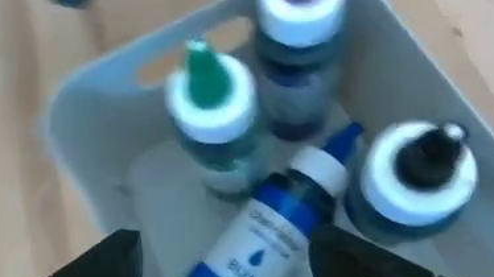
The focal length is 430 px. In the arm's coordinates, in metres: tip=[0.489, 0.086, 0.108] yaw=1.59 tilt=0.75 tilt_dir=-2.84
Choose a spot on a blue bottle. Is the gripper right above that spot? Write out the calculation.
Blue bottle: pixel (262, 253)
Going straight down, the gripper lands at: (255, 269)
Offset right in the picture ≈ 0.003 m
Offset up in the picture ≈ 0.006 m
Picture right, in the arm's axes = (cos(yaw), sin(yaw)) = (cos(1.59), sin(1.59)) = (-0.019, 1.000)
Picture up, in the arm's axes = (-sin(yaw), cos(yaw)) = (-1.000, -0.019)
Move = offset right × picture right + offset up × picture up = 0.003 × (-0.019, 1.000) + 0.006 × (-1.000, -0.019) = (-0.006, 0.003) m
New position = tip + move = (0.489, 0.086) + (-0.006, 0.003) = (0.483, 0.089) m
Distance to move = √((-0.006)² + 0.003²) = 0.007 m
Lined up (within 0.02 m)? 0.007 < 0.02, so yes
